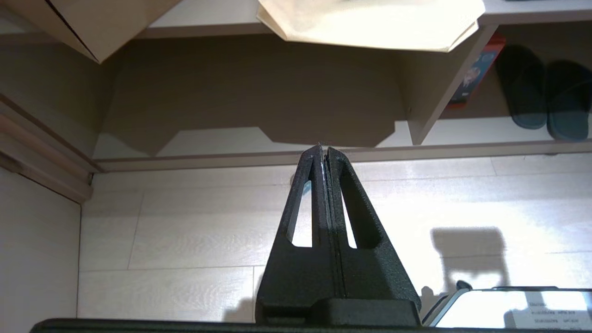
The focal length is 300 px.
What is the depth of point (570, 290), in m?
0.428
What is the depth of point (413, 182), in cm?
77.0
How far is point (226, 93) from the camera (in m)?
0.804
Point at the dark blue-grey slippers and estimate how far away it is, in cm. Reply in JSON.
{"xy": [540, 99], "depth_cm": 75.9}
